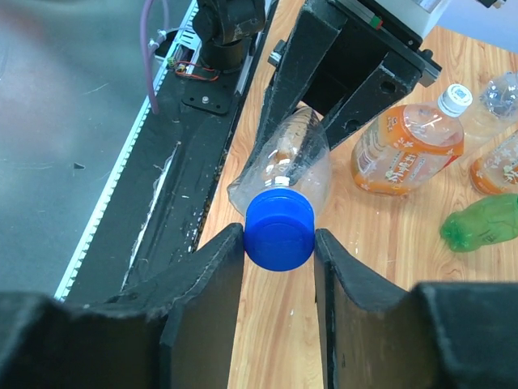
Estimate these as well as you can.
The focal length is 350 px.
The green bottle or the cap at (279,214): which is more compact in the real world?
The cap

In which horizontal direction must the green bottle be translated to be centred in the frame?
Left

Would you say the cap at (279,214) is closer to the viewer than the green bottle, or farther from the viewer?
Closer

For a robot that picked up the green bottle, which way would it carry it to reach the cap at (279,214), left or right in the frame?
Left

